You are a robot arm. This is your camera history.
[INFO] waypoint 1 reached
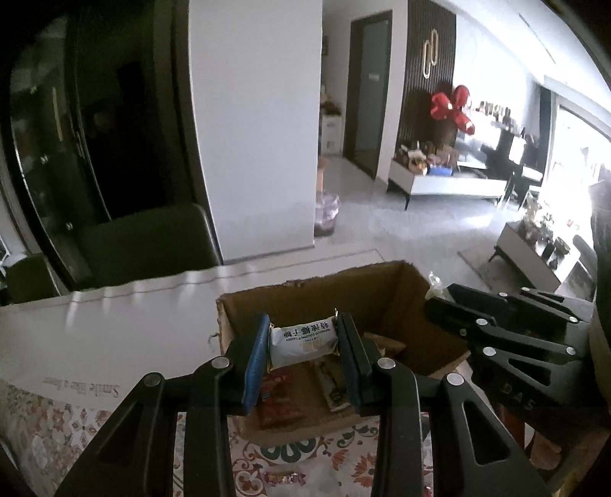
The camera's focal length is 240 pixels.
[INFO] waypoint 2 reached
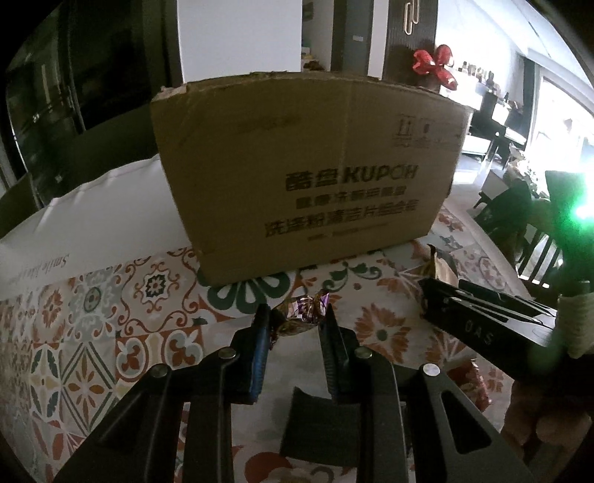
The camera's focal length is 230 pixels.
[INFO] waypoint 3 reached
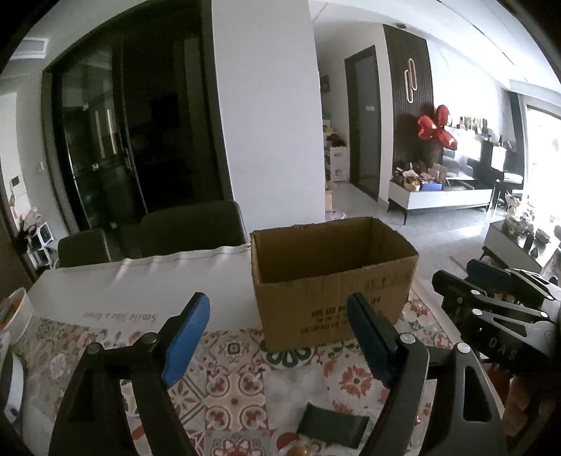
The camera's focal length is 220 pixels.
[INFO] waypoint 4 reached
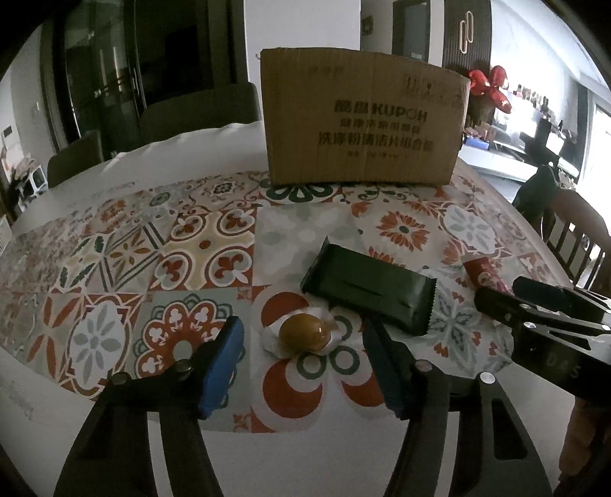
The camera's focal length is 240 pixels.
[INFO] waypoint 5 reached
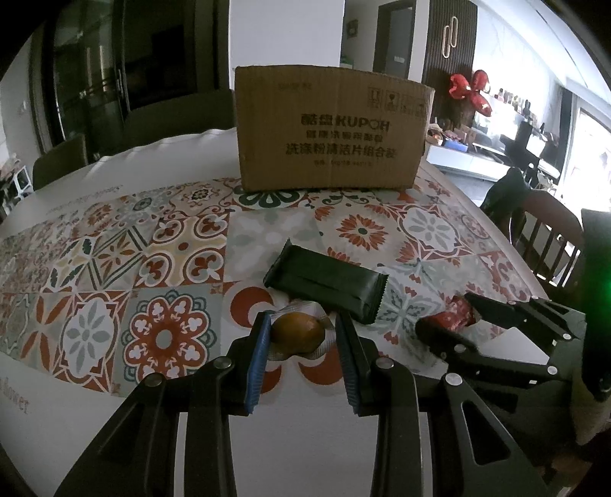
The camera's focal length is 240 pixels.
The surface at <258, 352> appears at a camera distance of 8.3 centimeters.
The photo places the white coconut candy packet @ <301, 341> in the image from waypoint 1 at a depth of 11.4 centimeters.
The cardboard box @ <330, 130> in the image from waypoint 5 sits 22.5 centimeters from the camera.
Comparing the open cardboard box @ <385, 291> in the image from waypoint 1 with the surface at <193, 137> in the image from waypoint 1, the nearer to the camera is the open cardboard box @ <385, 291> in the image from waypoint 1.
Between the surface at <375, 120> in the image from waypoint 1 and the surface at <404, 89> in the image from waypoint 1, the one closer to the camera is the surface at <404, 89> in the image from waypoint 1.
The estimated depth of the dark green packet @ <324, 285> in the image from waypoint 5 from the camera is 17.3 centimeters.
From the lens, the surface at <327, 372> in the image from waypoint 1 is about 30.0 centimeters away.
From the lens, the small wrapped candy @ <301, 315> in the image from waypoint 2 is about 10.4 centimeters away.
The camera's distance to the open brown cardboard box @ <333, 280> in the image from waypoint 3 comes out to 24.6 centimeters.
